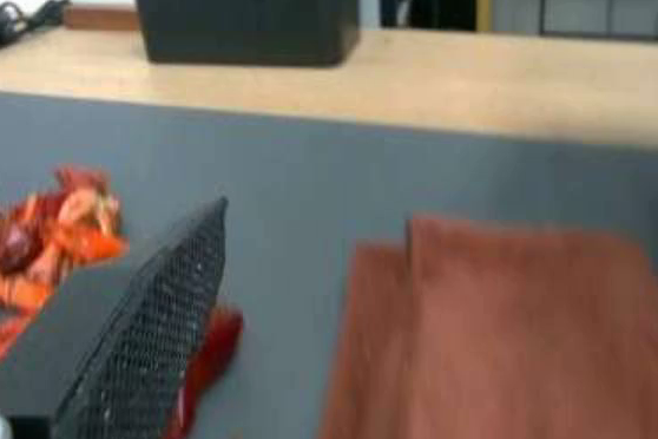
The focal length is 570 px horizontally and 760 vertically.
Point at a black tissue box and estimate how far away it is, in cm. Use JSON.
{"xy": [206, 15], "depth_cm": 60.4}
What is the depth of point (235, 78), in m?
0.59
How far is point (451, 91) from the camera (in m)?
0.54
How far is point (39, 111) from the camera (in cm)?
53.0
